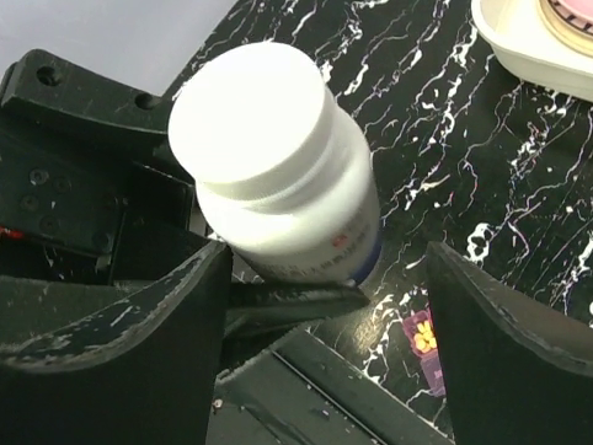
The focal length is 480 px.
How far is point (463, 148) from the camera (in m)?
0.561
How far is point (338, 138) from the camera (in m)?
0.117
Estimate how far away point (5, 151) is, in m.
0.158
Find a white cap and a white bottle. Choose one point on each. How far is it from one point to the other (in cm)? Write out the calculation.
White cap: at (254, 113), depth ≈ 11.0 cm
White bottle: at (276, 159), depth ≈ 10.4 cm
Gap across the image ≈ 1.2 cm
Depth gap = 11.0 − 10.4 = 0.6 cm
Straight-line distance = √(gap across the image² + depth gap²) = √(1.2² + 0.6²) = 1.3 cm
